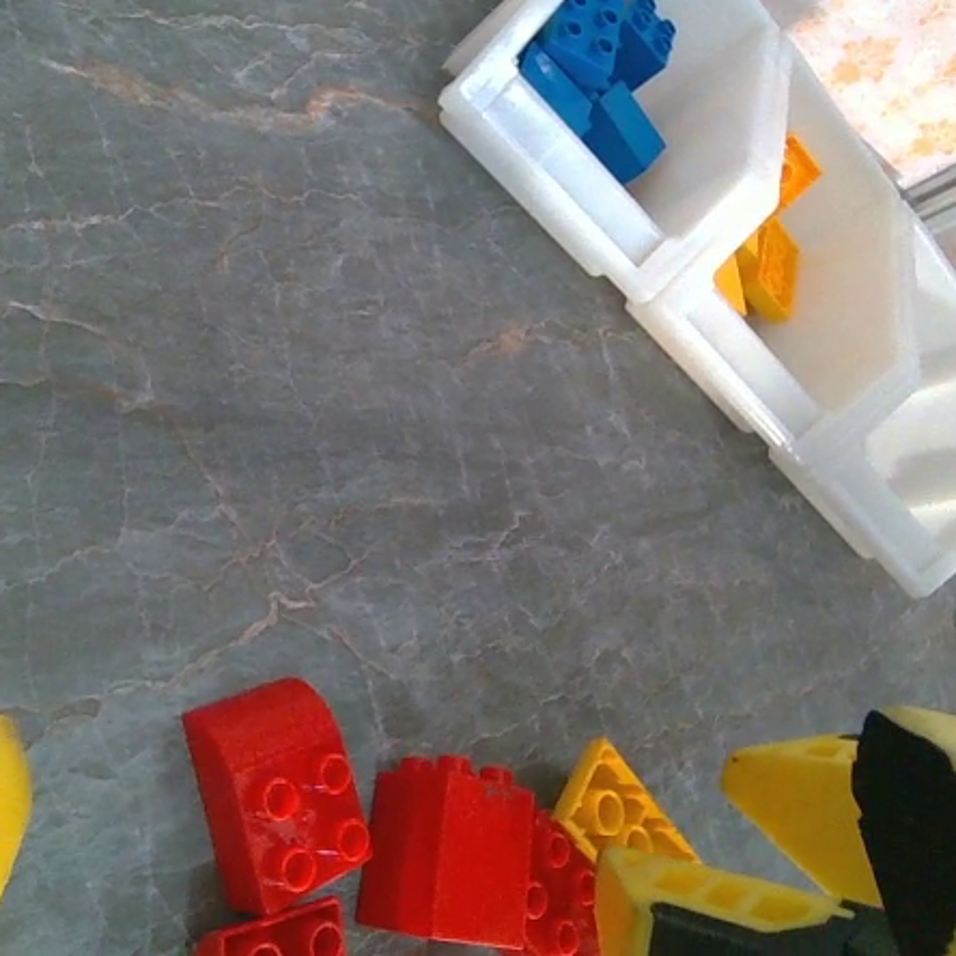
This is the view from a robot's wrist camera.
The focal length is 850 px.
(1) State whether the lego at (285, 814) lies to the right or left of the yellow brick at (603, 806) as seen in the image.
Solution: left
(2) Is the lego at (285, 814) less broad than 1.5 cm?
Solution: No.
